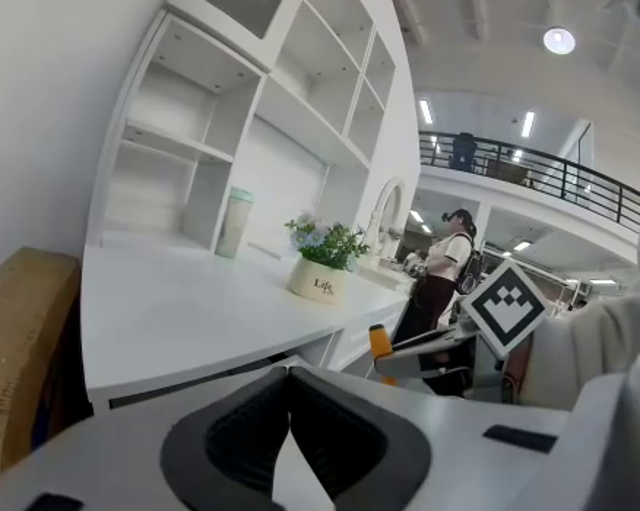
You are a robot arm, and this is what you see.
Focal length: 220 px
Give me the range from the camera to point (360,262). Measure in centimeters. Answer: 179.0 centimetres from the camera.
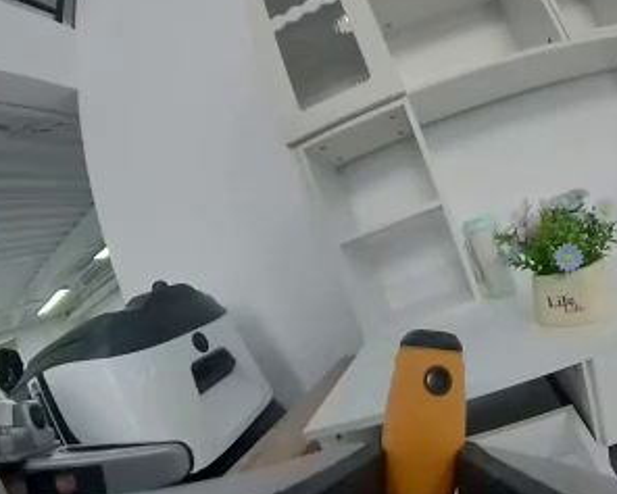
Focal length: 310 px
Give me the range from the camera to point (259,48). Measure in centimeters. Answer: 80.0 centimetres from the camera.
